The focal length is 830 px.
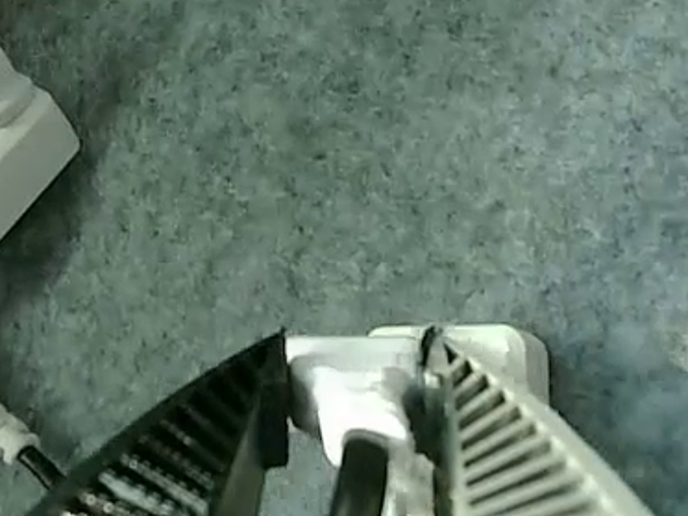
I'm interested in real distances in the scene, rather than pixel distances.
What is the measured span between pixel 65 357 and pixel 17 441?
2.2 cm

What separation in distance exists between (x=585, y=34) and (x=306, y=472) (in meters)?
0.103

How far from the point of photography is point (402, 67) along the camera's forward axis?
0.177m

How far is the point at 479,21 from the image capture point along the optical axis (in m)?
0.172

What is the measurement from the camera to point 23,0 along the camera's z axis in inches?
8.62

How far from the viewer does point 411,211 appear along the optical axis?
17.0cm

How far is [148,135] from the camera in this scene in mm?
197

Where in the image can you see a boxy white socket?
(494, 356)

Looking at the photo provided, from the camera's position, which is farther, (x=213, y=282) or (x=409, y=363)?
(x=213, y=282)

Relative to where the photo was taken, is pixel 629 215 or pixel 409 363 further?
pixel 629 215

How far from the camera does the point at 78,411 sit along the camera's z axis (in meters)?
0.191

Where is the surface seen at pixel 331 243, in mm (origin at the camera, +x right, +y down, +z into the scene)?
(-3, -3, 176)

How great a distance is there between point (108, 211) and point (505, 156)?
3.72 inches

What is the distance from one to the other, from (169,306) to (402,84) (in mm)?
71

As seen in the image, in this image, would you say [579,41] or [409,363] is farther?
[579,41]

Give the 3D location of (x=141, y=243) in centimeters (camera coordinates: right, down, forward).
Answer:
(-4.7, -0.3, 19.3)

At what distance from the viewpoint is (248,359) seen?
125 mm

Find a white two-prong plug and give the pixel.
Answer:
(341, 407)

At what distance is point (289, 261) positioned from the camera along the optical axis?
17.8 cm
